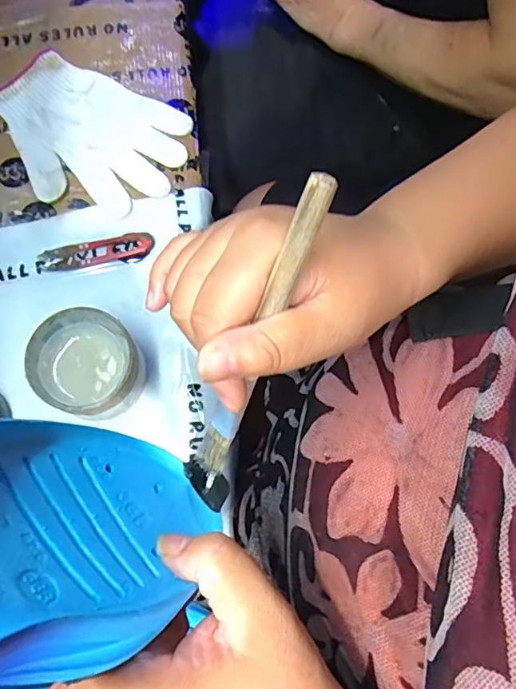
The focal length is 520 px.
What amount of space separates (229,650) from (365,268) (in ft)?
0.528

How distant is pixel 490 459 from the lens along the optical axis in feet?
0.643

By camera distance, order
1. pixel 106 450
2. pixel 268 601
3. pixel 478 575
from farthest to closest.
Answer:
pixel 106 450, pixel 268 601, pixel 478 575

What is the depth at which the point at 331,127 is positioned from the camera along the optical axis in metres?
0.655

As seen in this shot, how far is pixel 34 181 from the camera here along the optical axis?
49.0 centimetres

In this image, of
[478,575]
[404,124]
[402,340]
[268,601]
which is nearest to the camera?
[478,575]

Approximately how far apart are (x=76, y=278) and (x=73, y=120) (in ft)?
0.546

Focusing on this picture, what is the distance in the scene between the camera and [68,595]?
169 millimetres

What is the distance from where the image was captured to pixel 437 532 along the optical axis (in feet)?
0.786

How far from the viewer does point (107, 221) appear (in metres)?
0.486

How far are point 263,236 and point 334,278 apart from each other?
34mm

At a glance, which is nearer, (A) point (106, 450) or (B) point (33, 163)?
(A) point (106, 450)

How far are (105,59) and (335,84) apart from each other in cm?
27.8

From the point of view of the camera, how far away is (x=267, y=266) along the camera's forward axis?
202 millimetres

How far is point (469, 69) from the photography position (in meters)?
0.492

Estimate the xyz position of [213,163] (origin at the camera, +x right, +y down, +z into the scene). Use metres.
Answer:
(-0.056, -0.230, 0.657)

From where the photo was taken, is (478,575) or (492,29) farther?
(492,29)

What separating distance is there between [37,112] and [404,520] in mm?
497

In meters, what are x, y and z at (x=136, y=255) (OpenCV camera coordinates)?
(-0.112, -0.082, 0.477)

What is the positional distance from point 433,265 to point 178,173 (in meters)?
0.331

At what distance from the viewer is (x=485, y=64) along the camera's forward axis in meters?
0.476

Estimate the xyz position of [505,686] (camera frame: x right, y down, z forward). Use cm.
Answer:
(7.4, 10.3, 15.6)

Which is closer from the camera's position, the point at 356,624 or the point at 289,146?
the point at 356,624
